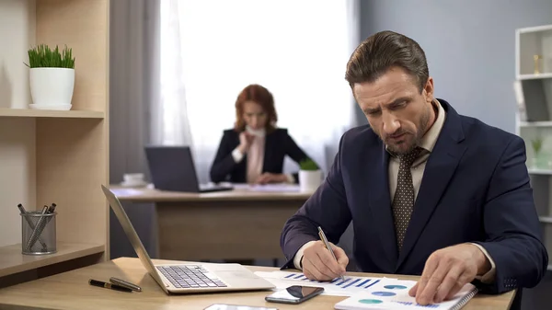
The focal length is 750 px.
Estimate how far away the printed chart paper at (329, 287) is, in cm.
180.8
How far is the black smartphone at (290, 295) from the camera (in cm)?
163.3
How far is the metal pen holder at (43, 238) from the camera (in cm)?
201.6
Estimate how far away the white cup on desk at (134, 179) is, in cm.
502.3
